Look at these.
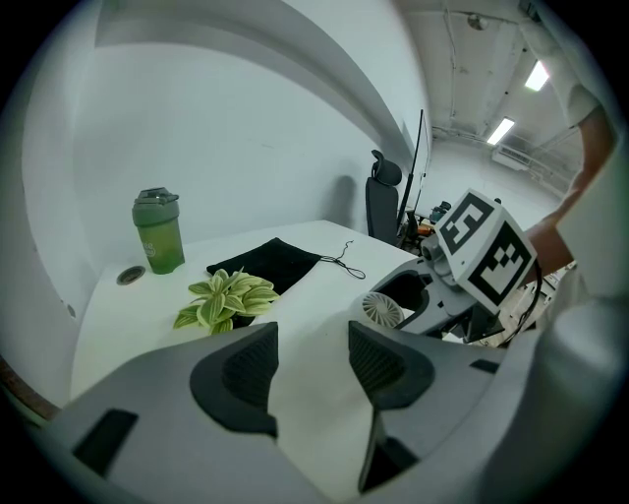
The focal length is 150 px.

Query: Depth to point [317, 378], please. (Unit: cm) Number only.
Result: 12.4
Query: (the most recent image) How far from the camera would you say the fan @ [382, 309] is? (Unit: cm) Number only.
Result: 16.5
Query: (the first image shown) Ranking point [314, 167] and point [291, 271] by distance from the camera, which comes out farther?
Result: point [314, 167]
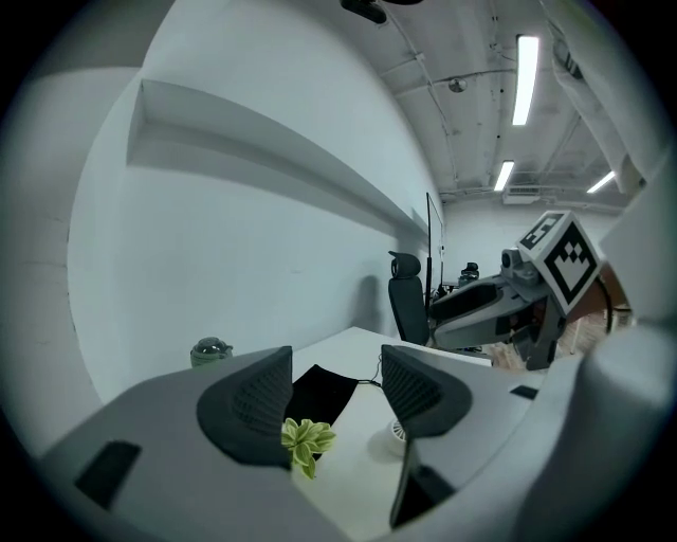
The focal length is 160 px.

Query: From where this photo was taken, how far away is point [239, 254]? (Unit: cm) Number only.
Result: 44.6
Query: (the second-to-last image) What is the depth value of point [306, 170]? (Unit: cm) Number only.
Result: 61.1
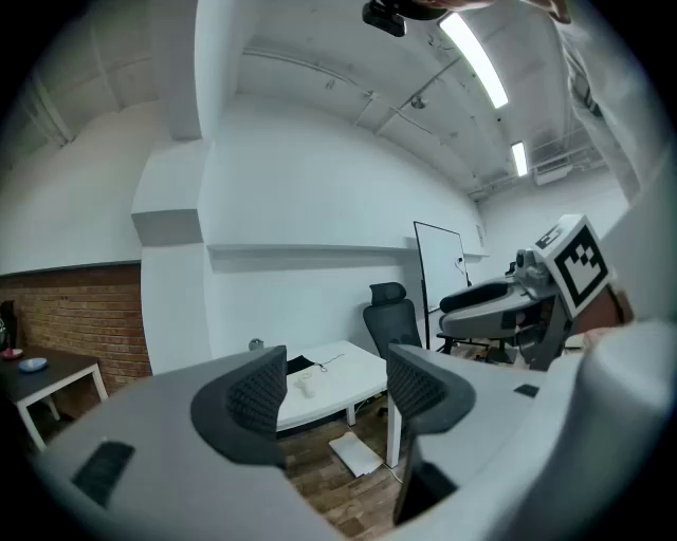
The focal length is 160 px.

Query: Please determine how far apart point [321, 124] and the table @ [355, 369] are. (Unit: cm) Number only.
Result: 208.4
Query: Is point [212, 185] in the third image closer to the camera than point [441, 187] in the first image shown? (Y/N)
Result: Y
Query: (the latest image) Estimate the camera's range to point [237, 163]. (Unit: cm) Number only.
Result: 90.6
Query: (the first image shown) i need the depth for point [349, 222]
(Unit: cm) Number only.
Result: 109.0
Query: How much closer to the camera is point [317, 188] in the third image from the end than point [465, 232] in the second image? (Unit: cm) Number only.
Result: 271.7
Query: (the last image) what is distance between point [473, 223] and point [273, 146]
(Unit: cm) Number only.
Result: 386.7
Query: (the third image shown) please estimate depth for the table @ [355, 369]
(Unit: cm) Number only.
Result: 70.4
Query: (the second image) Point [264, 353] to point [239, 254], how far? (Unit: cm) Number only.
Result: 45.9
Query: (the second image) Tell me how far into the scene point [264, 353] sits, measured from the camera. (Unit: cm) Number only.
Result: 8.0
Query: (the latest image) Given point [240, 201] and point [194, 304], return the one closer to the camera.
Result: point [194, 304]
